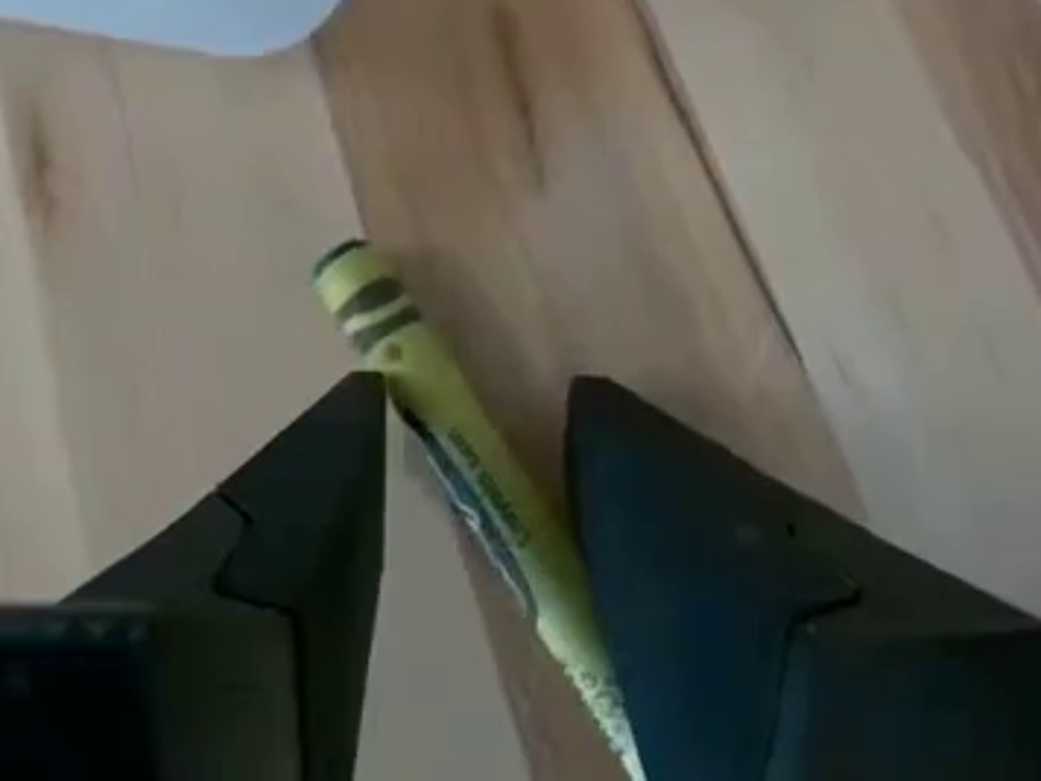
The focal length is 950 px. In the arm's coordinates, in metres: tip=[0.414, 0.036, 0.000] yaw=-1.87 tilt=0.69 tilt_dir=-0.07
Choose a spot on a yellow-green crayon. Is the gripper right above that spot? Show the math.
Yellow-green crayon: at (410, 358)
Going straight down, the gripper lands at: (497, 431)
Gap right in the picture ≈ -0.009 m
Gap up in the picture ≈ 0.008 m
Picture right, in the arm's axes = (cos(yaw), sin(yaw)) = (cos(-1.87), sin(-1.87)) = (-0.295, -0.956)
Picture up, in the arm's axes = (-sin(yaw), cos(yaw)) = (0.956, -0.295)
Move = gap right · picture right + gap up · picture up = -0.009 · (-0.295, -0.956) + 0.008 · (0.956, -0.295) = (0.010, 0.006) m
New position = tip + move = (0.414, 0.036) + (0.010, 0.006) = (0.424, 0.042) m
Distance to move = √(0.010² + 0.006²) = 0.012 m
Lined up (within 0.02 m)? 0.012 < 0.02, so yes
